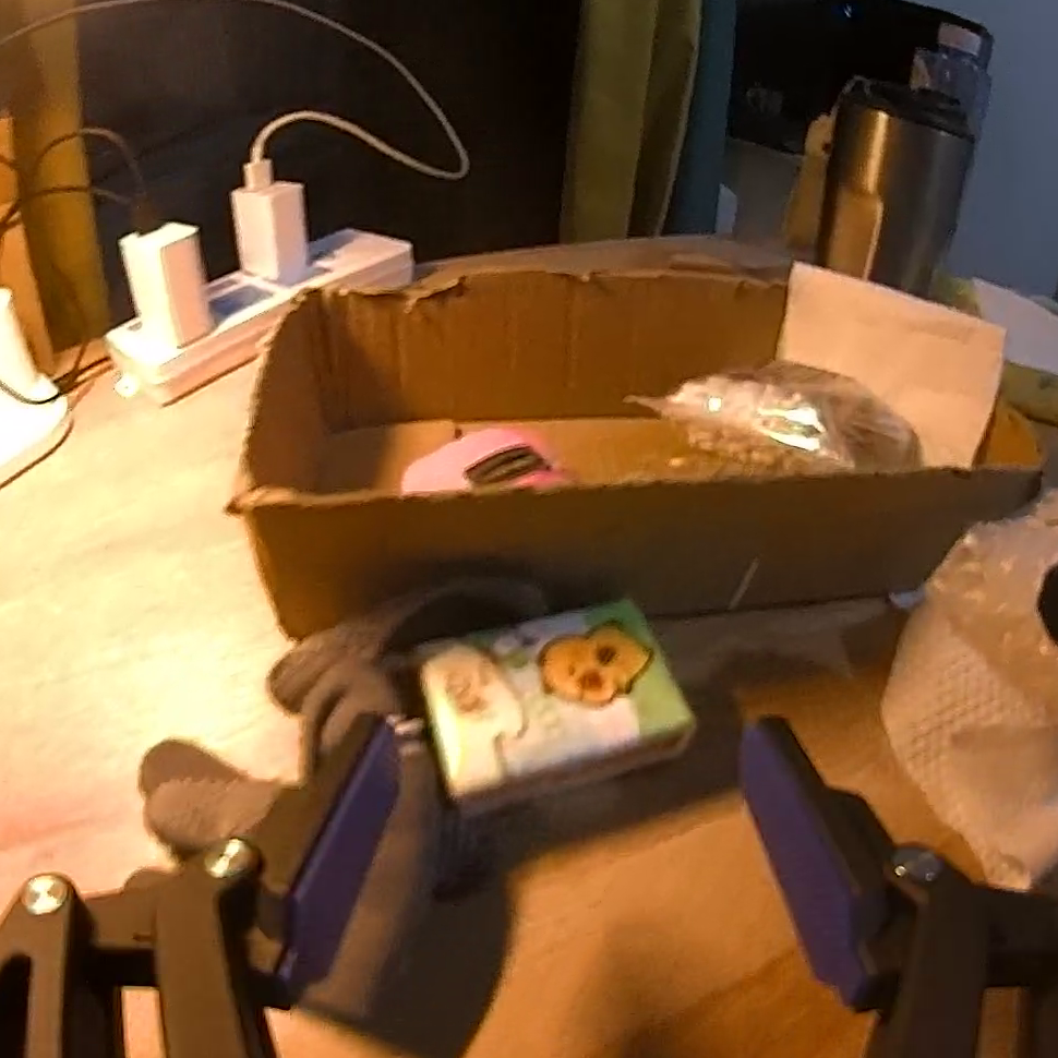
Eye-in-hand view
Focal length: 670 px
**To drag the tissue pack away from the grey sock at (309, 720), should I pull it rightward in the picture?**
yes

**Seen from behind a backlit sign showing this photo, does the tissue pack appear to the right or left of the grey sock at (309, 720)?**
left

